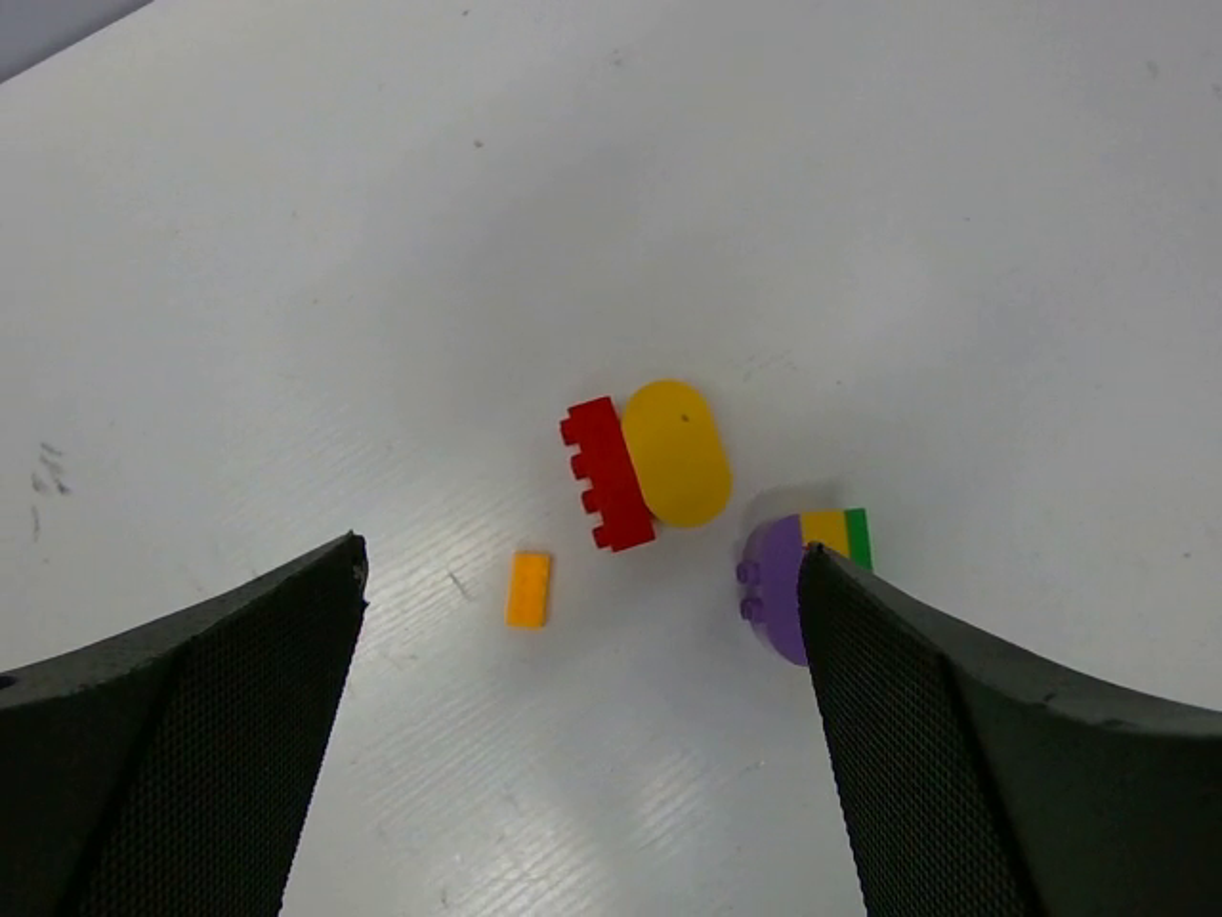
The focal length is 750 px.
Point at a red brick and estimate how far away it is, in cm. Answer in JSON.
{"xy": [608, 474], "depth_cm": 31.3}
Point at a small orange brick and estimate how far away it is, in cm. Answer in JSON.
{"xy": [529, 587], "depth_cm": 32.8}
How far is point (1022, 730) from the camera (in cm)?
6.7
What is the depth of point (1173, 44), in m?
0.386
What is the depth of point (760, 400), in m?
0.352
